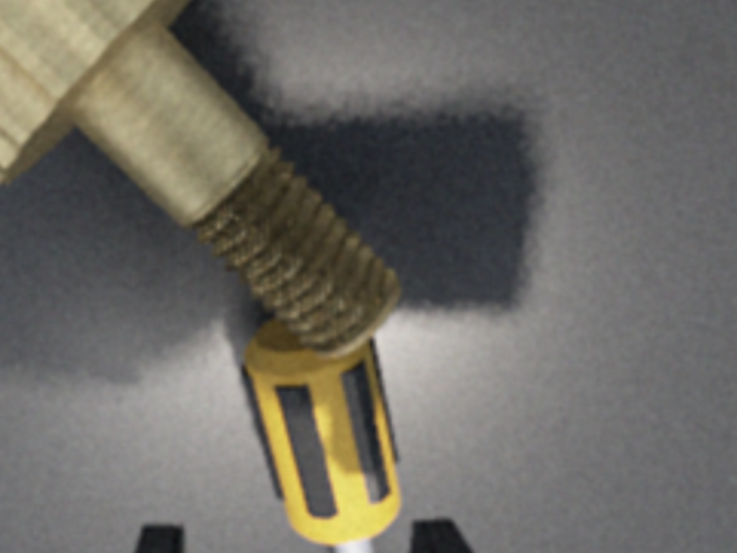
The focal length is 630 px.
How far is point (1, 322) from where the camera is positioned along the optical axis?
11.9 cm

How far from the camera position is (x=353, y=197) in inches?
5.07

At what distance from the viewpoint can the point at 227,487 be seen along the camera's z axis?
14.4cm

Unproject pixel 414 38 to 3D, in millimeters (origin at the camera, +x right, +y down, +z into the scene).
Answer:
(6, -43, 122)

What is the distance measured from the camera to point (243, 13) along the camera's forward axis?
0.113 m

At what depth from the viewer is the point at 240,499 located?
0.479ft

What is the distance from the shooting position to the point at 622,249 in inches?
5.76

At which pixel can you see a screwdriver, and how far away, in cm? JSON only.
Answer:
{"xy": [334, 478], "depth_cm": 11.9}

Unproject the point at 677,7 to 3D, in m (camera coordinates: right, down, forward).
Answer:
(0.053, -0.048, 0.132)

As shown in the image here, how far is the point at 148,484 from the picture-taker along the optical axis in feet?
0.457

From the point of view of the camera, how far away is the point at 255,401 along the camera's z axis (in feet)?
0.391

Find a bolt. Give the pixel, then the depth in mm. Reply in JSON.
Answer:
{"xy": [145, 99], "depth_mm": 82}

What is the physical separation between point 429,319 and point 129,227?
0.218 ft
